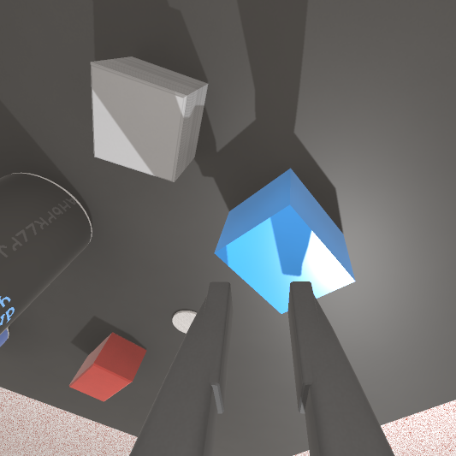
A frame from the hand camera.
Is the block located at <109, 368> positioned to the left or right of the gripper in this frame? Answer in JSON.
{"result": "left"}
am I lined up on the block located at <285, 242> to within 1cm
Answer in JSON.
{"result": false}
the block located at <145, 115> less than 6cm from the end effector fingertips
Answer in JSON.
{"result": false}
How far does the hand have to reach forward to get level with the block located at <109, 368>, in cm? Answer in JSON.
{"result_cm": 3.3}
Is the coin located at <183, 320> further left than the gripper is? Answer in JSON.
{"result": true}
